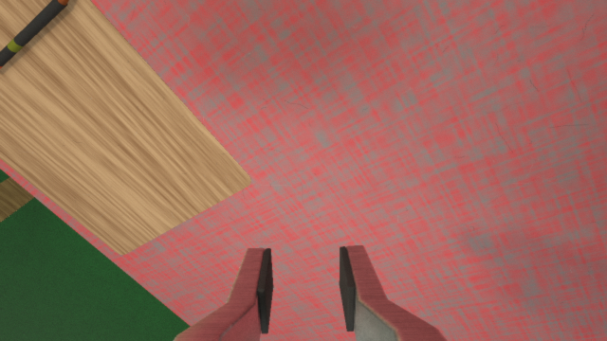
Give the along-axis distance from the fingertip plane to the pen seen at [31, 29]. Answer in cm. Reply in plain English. Projected onto the approach axis, the distance from the fingertips to the pen seen at [31, 29] comes to 15.7 cm.
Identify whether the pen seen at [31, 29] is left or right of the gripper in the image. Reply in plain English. With respect to the fingers, the pen seen at [31, 29] is located on the left.
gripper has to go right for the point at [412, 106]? Yep.
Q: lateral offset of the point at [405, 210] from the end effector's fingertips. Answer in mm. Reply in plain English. The sideways correction needed to align the end effector with the point at [405, 210] is 85 mm right.
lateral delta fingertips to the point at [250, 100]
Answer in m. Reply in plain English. I need to move sideways to line up with the point at [250, 100], and the move is 0.039 m left.
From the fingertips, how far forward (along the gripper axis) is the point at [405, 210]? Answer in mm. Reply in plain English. The gripper's remaining advance to be level with the point at [405, 210] is 143 mm.
